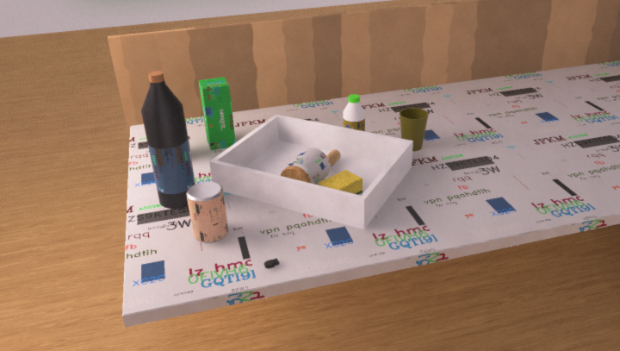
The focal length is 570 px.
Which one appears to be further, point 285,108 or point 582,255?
point 582,255

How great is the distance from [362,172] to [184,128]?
449 millimetres

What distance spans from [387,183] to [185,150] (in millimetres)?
459

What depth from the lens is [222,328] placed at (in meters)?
1.941

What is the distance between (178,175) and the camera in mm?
1280

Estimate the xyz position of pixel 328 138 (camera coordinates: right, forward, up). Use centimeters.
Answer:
(4.9, 151.1, 9.9)

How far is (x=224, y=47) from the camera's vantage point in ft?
5.522

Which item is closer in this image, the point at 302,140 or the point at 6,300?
the point at 302,140

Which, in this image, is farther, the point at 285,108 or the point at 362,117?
the point at 285,108

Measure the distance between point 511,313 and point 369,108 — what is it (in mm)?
866

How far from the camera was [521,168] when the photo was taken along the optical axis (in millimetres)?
1414

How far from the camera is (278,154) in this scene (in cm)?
152.3

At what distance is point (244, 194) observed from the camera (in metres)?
1.346

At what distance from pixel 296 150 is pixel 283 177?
27.6 cm

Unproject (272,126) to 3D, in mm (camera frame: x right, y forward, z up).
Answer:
(-102, 1551, 134)

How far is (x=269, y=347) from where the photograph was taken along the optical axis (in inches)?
73.03

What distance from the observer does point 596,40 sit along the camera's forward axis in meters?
2.001
